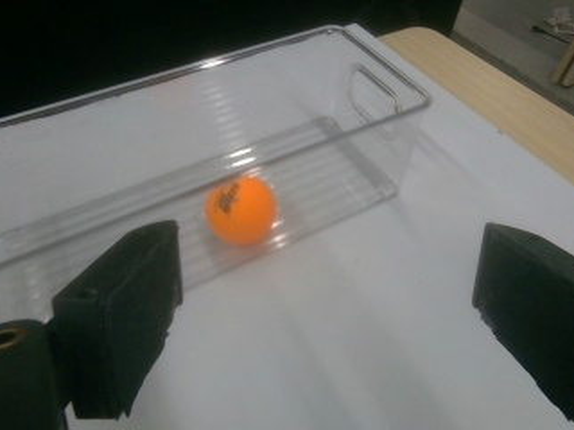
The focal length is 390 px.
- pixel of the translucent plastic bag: no translucent plastic bag in view
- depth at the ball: 0.203 m
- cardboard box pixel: not in frame
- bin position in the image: (x=135, y=135)
